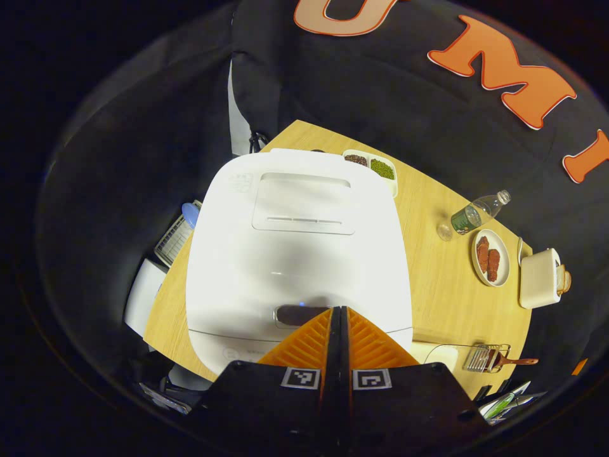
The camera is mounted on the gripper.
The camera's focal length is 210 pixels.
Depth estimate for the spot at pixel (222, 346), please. 14.3cm
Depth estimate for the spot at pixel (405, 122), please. 44.9cm
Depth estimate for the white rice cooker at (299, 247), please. 19.8cm
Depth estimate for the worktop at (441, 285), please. 37.4cm
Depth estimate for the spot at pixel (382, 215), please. 22.4cm
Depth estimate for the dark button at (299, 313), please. 16.7cm
